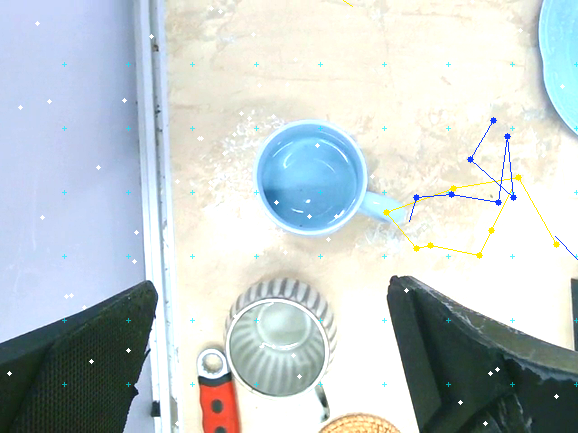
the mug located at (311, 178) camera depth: 369 mm.
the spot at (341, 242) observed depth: 389 mm.
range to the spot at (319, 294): 359 mm.
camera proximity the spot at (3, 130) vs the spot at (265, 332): The spot at (3, 130).
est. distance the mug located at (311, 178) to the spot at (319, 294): 109 mm.
